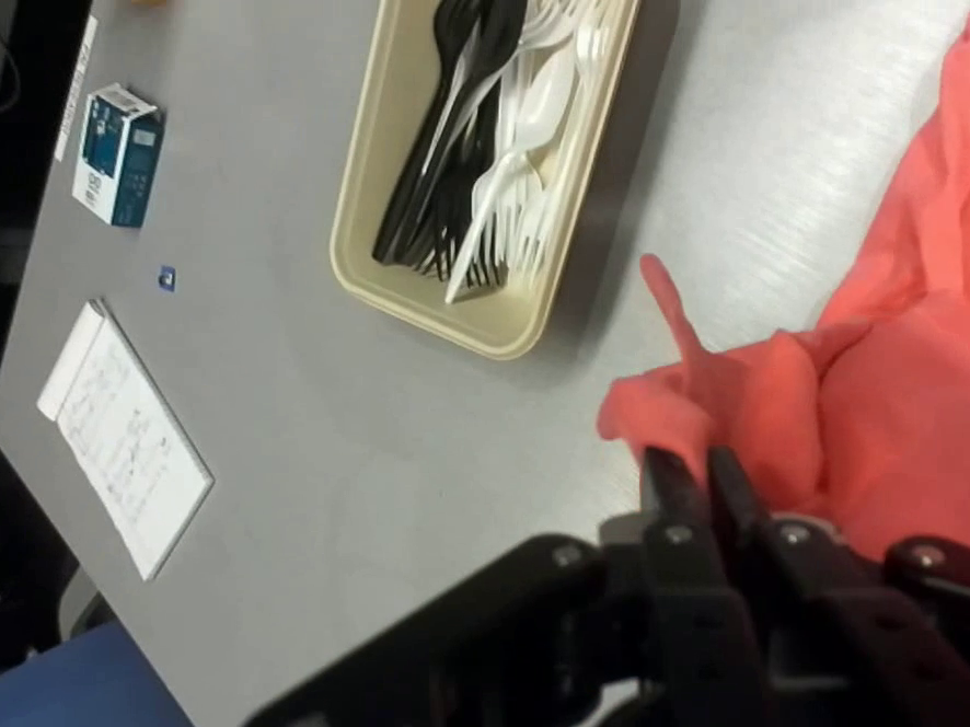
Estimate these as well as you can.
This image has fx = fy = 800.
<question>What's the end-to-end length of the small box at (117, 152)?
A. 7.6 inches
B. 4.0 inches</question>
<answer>B. 4.0 inches</answer>
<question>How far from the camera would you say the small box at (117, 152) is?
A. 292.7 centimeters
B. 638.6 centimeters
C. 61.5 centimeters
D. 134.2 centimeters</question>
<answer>C. 61.5 centimeters</answer>
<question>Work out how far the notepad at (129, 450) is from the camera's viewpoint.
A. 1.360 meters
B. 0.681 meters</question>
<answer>B. 0.681 meters</answer>
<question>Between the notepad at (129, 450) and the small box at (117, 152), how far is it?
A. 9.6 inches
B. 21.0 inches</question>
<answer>A. 9.6 inches</answer>
